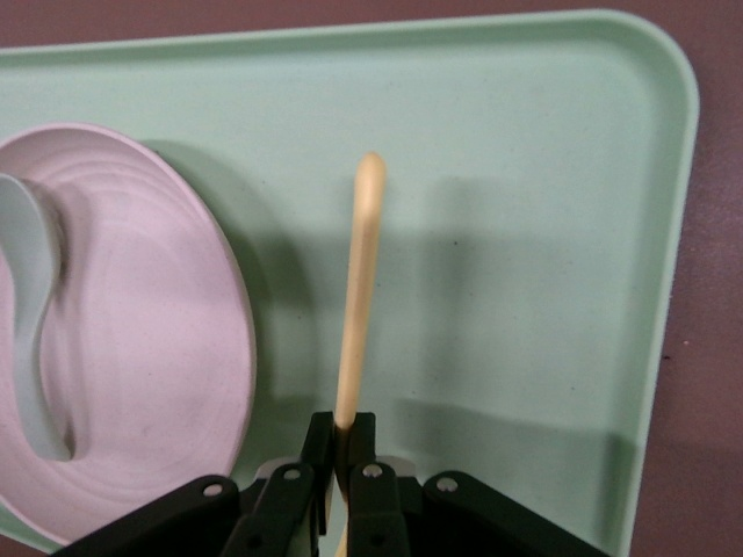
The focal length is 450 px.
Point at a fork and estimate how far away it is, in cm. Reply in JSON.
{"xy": [356, 291], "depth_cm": 14.2}
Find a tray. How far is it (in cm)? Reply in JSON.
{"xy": [546, 291], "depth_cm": 16.3}
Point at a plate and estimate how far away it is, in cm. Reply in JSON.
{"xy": [151, 338], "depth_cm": 21.9}
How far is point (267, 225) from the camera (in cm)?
19.7
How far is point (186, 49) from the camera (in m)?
0.197
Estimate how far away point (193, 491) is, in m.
0.111
